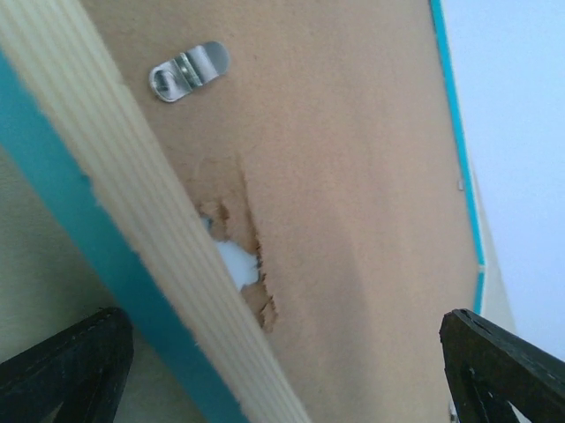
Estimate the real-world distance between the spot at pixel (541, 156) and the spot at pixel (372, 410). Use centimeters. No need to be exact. 46 cm
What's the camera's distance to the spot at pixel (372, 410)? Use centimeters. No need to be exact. 19 cm
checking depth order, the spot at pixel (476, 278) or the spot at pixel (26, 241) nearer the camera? the spot at pixel (26, 241)
